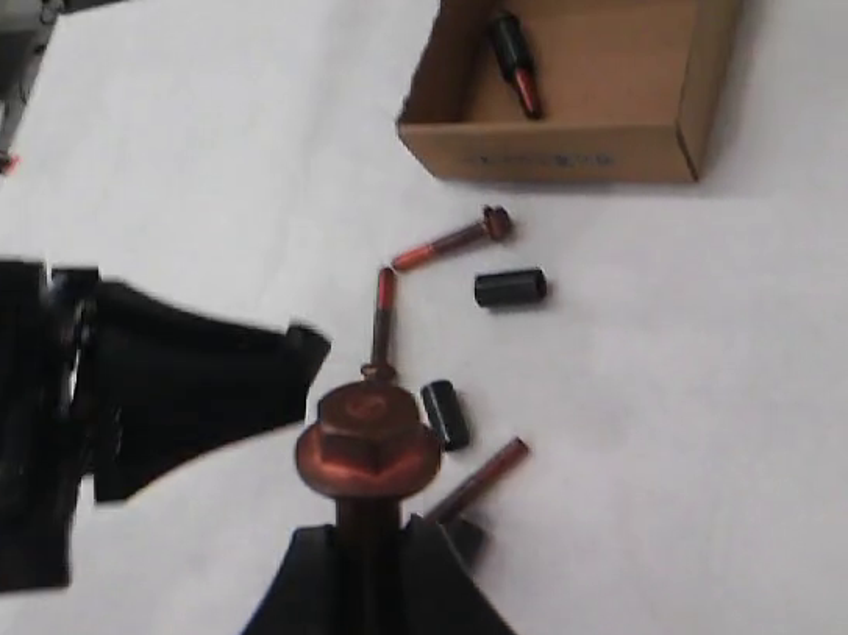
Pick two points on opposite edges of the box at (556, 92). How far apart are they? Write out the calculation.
Actual span ≈ 14.8 cm
Opposite edges: (409, 92), (719, 92)
Span in the image = 719 - 409 = 310 px
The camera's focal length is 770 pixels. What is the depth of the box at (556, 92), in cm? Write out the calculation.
Distance from the camera = focal length · actual span / span in the image = 770 · 14.8 / 310 = 36.8 cm
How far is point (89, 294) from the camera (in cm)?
23.8
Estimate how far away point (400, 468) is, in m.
0.092
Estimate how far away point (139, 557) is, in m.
0.468
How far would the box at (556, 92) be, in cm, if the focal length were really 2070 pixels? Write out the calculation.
Distance from the camera = focal length · actual span / span in the image = 2070 · 14.8 / 310 = 98.8 cm
